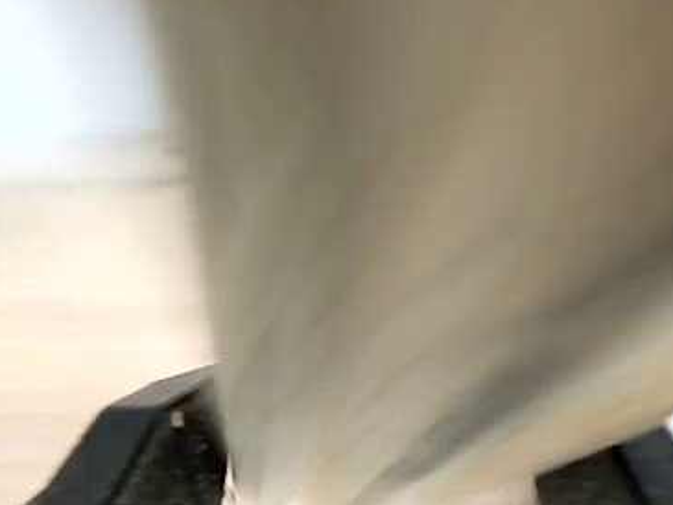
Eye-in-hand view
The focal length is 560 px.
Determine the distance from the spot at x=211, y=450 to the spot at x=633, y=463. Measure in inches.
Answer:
2.2 inches.
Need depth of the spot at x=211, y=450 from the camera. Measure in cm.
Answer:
7.6 centimetres.
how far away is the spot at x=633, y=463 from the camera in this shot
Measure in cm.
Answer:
6.0 centimetres.
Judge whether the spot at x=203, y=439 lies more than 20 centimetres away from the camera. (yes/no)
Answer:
No.
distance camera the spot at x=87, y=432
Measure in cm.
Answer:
7.0 centimetres.
